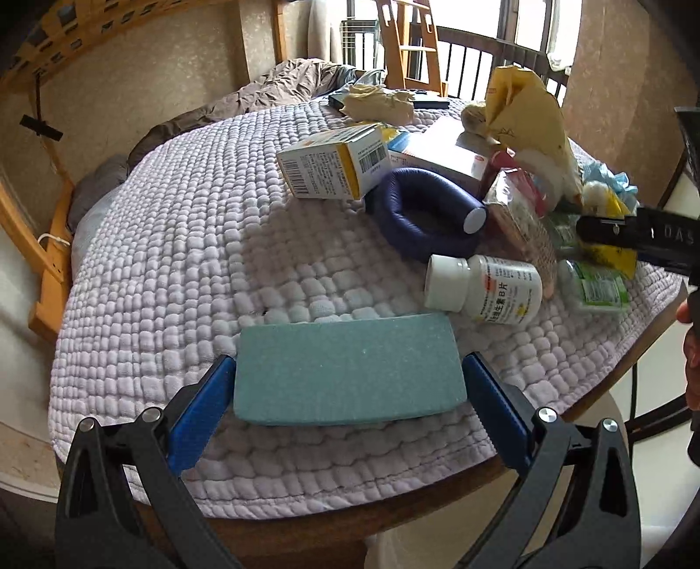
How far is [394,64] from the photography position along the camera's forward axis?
2.934 ft

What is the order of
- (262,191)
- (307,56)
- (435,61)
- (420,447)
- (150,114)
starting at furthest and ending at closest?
(307,56) > (150,114) > (435,61) > (262,191) > (420,447)

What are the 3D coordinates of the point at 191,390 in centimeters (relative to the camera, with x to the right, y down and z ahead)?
(-5.5, 3.7, 7.9)

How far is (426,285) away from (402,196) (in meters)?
0.051

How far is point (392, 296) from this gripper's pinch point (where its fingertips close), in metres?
0.038

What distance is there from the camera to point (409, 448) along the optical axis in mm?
93

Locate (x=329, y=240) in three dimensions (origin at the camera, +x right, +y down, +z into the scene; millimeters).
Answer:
(-10, -27, 156)

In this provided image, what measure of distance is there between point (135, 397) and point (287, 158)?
16.7cm

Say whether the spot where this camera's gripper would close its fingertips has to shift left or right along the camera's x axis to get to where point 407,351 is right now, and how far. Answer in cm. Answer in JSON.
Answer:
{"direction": "right", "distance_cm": 2.3}

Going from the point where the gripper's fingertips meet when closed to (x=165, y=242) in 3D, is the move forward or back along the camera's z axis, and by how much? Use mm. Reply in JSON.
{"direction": "forward", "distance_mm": 31}

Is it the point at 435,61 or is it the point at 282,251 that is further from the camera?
the point at 435,61

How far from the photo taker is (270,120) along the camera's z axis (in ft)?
0.928

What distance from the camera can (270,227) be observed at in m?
0.164

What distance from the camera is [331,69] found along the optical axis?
4.903 ft

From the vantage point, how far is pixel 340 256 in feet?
0.490

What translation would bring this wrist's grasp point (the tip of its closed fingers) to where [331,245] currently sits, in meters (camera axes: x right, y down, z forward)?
(-0.008, -0.058, 0.023)

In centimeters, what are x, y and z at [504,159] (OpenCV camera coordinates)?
(10.2, -8.1, 13.8)

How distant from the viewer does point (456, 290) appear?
0.362 feet

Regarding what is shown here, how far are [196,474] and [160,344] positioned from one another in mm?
71

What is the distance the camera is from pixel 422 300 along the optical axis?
13.2 centimetres

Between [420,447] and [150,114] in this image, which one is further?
[150,114]

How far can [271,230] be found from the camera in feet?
0.532

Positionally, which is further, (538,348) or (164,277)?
(164,277)

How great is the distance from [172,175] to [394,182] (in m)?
0.233

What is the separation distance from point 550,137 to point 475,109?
90 millimetres

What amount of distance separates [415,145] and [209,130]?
28.7 centimetres

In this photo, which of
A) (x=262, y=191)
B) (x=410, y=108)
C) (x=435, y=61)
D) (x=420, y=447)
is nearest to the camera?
(x=420, y=447)
